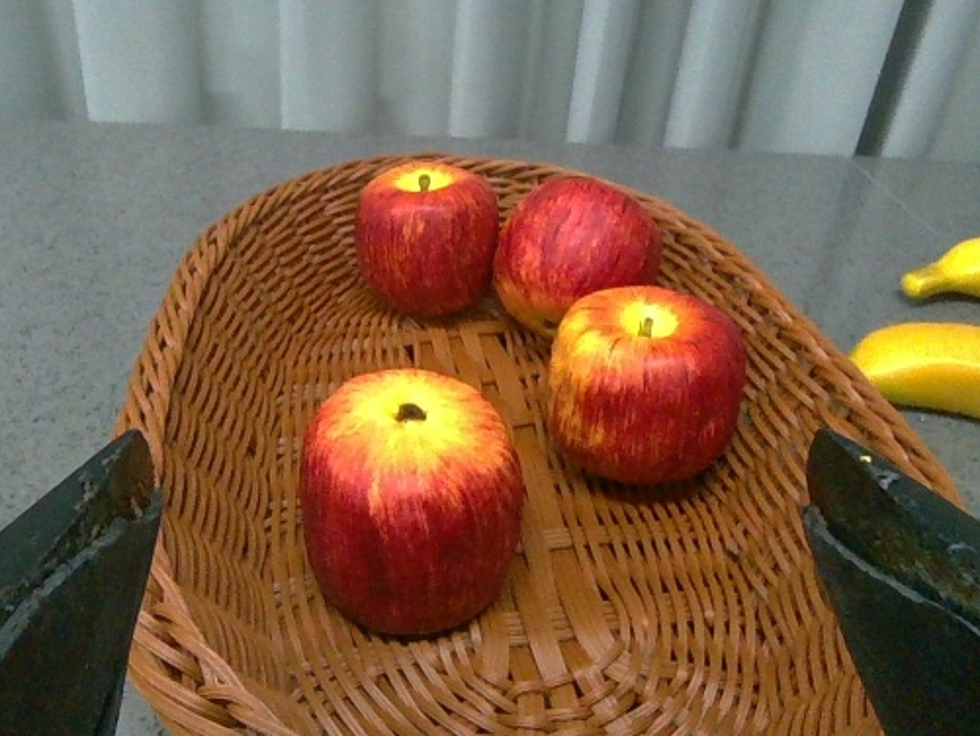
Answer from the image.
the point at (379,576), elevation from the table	4.6 cm
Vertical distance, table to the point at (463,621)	2.1 cm
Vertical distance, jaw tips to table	15.4 cm
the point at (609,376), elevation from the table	6.9 cm
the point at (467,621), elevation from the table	1.8 cm
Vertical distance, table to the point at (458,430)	7.4 cm
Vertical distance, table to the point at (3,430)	0.0 cm
